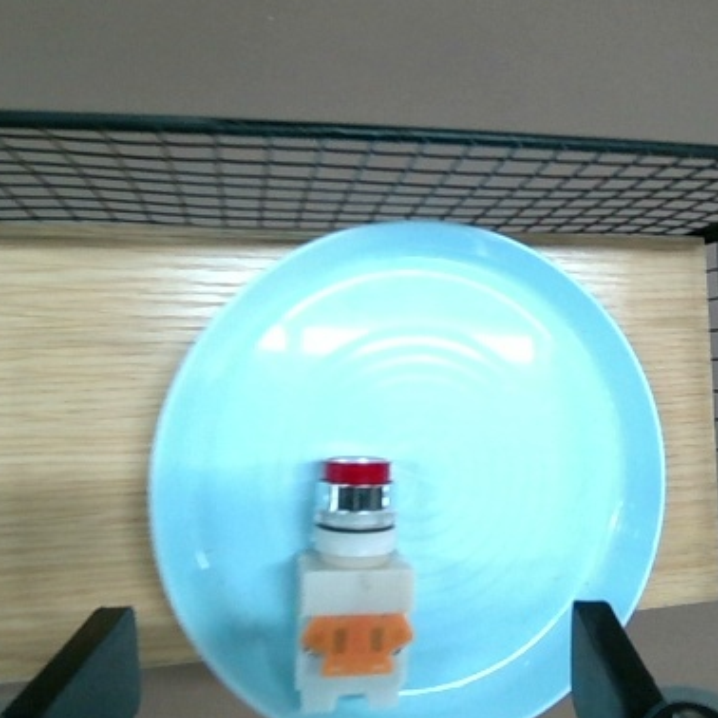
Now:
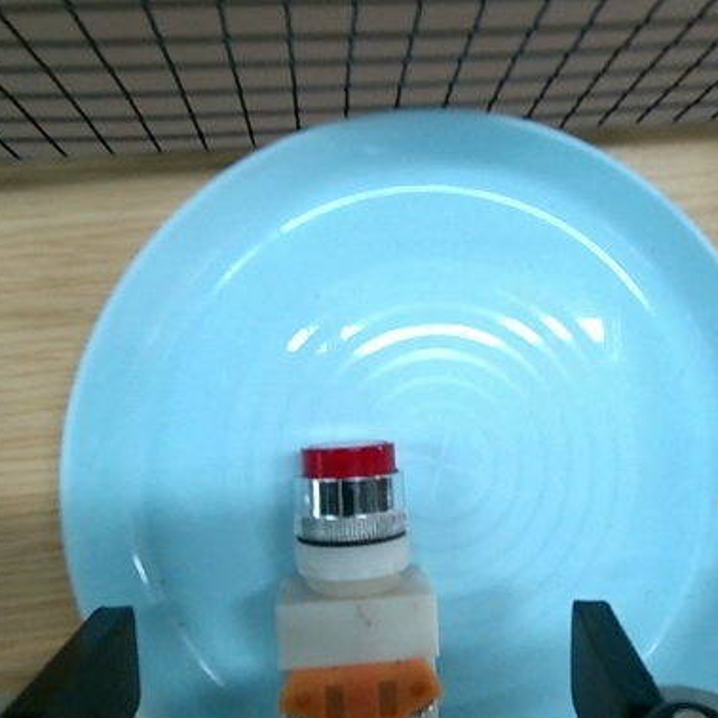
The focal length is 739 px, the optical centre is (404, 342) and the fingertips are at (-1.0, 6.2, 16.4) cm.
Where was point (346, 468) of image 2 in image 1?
[357, 478]
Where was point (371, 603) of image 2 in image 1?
[370, 573]
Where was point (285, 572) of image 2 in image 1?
[303, 548]
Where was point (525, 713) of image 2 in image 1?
[467, 658]
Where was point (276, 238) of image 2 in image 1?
[311, 302]
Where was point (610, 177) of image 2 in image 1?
[554, 276]
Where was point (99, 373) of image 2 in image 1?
[179, 395]
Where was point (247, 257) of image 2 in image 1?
[289, 315]
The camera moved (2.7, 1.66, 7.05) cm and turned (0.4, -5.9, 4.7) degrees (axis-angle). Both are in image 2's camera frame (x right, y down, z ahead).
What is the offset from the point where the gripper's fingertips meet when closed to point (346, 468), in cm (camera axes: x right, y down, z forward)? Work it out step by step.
Same point in image 1: (357, 478)
Lens distortion: small
Without the rotation = (357, 478) rotated by (-0.4, 5.9, -4.7) degrees = (445, 484)
Parallax in x = 445 − 346 = 99 px
Pixels from centre = 445 − 404 = 41 px
Depth = (focal length × move right − pixels from centre × move ahead) / parallax = (739 × 2.7 − 41 × 7.05) / 99 = (1995.3 − 289.05) / 99 = 1706.25 / 99 = 17.2 cm
Right of the camera = (x − centre x) × depth / focal length = (346 − 404) × 17.2 / 739 = -1.3 cm
Down from the camera = (y − centre y) × depth / focal length = (468 − 342) × 17.2 / 739 = 2.9 cm
From the fingertips = (right, down, depth) − fingertips = (-1.3, 2.9, 17.2) − (-1.0, 6.2, 16.4) = (-0.3, -3.3, 0.8) cm
Between the fingers? no
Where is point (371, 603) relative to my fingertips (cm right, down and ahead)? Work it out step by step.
Same point in image 1: (370, 573)
Lens distortion: small
Without the rotation = (370, 573) rotated by (-0.4, 5.9, -4.7) degrees = (465, 578)
Parallax in x = 465 − 371 = 94 px
Pixels from centre = 465 − 404 = 61 px
Depth = (focal length × move right − pixels from centre × move ahead) / parallax = (739 × 2.7 − 61 × 7.05) / 94 = (1995.3 − 430.05) / 94 = 1565.25 / 94 = 16.7 cm
Right of the camera = (x − centre x) × depth / focal length = (371 − 404) × 16.7 / 739 = -0.7 cm
Down from the camera = (y − centre y) × depth / focal length = (603 − 342) × 16.7 / 739 = 5.9 cm
From the fingertips = (right, down, depth) − fingertips = (-0.7, 5.9, 16.7) − (-1.0, 6.2, 16.4) = (0.3, -0.3, 0.3) cm
Between the fingers? yes
